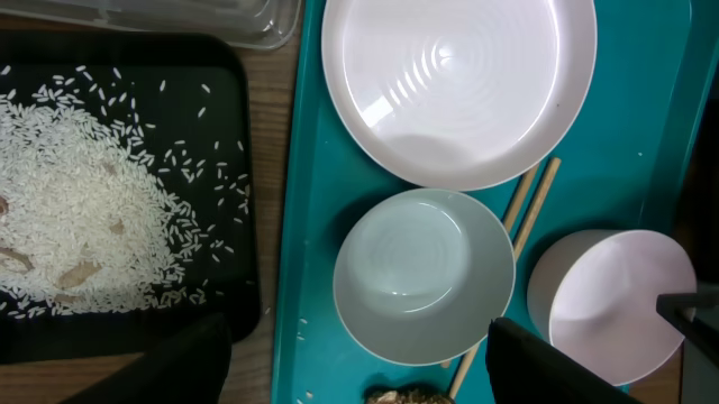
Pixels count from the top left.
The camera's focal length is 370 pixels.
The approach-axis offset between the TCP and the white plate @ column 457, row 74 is 8 in.
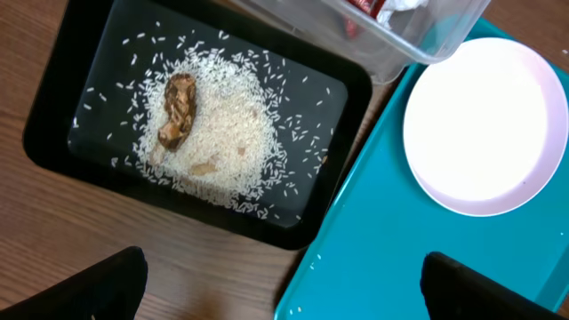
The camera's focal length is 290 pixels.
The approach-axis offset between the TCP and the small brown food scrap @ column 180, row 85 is 8 in.
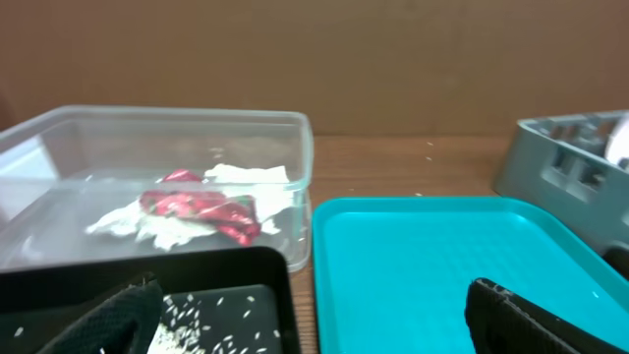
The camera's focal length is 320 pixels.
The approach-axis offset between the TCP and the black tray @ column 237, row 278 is 6 in.
